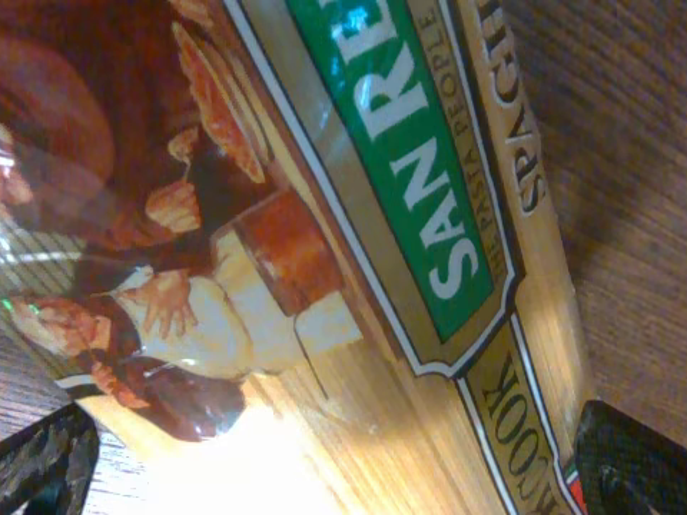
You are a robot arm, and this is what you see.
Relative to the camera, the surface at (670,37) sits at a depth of 9 cm.
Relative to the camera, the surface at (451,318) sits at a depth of 7 cm.
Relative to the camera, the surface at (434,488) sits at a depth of 7 cm.
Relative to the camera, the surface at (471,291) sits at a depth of 7 cm.
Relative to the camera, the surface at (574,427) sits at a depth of 9 cm.
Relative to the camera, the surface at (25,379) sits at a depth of 9 cm.
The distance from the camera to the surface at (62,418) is 8 cm.
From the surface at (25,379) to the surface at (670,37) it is 14 cm.
